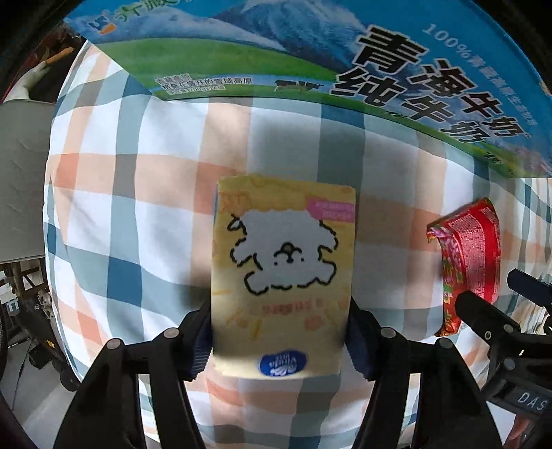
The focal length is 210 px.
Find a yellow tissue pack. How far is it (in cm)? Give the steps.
Pixel: (283, 272)
Endpoints: (211, 275), (351, 281)
Size in the image = √((351 − 211)² + (281 − 275)²) = 140 px
Real size ≈ 6.3 cm
Distance = focal length × real size / size in the image = 210 × 6.3 / 140 = 9.4 cm
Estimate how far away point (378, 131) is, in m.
0.109
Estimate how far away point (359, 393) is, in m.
0.127
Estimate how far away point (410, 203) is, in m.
0.115
